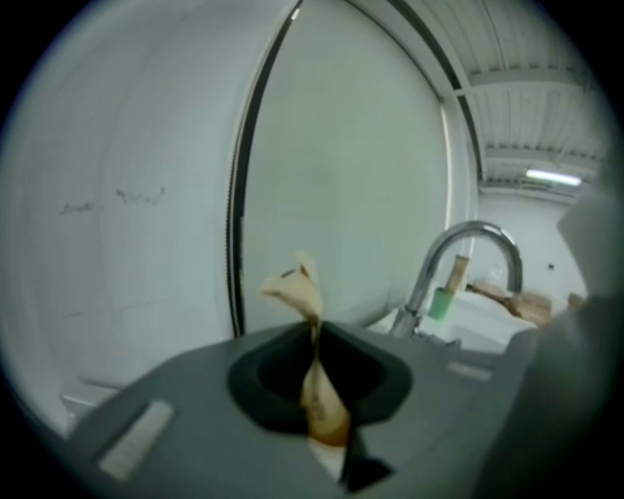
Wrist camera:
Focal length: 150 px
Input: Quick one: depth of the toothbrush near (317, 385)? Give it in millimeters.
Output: I'd estimate 96 millimeters.
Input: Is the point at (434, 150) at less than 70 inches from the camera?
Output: Yes.
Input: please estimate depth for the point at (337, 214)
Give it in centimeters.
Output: 34.3 centimeters, roughly.
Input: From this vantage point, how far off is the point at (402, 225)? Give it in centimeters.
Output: 52.7 centimeters from the camera.
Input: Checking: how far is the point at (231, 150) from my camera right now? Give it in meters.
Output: 0.192 meters from the camera.
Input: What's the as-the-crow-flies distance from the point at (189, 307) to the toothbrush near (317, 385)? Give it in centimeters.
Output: My estimate is 24.1 centimeters.
